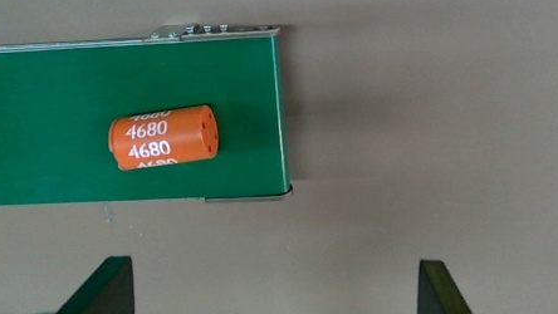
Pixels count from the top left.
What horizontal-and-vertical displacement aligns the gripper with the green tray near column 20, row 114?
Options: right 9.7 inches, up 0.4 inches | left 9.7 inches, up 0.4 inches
left 9.7 inches, up 0.4 inches
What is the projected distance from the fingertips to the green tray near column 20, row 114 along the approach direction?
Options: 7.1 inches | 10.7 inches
10.7 inches
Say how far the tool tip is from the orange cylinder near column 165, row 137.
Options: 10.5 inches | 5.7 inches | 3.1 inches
10.5 inches
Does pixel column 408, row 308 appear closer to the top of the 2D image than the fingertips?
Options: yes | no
no
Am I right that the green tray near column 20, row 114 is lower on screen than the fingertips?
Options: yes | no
no
